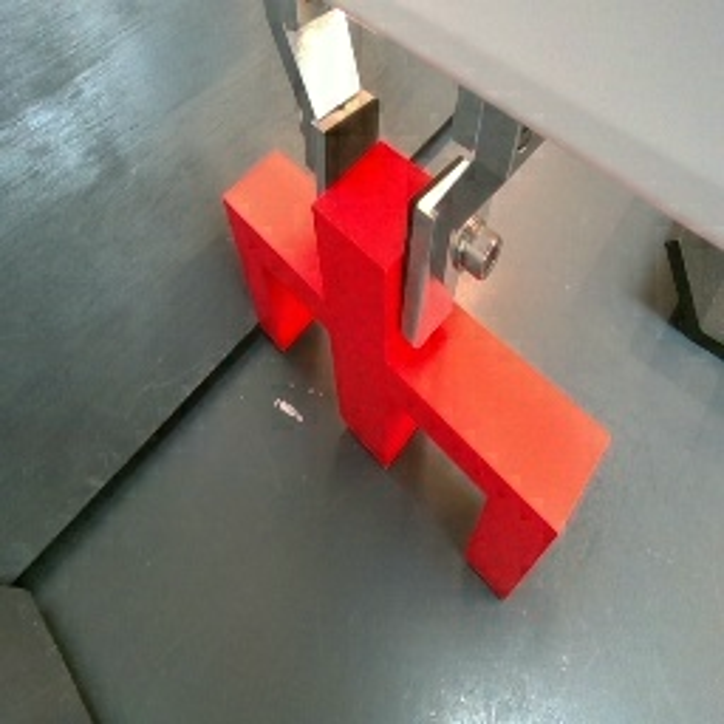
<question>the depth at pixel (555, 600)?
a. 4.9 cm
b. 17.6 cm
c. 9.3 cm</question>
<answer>b</answer>
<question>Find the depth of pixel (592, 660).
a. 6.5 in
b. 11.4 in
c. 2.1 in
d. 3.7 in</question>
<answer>a</answer>
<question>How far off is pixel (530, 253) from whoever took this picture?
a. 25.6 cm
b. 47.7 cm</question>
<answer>a</answer>
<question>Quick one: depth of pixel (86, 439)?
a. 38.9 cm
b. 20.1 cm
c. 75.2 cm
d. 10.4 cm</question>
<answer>b</answer>
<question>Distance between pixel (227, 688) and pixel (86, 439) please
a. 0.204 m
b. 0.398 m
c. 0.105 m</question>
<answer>c</answer>
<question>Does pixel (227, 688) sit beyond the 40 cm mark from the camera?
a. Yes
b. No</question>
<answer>b</answer>
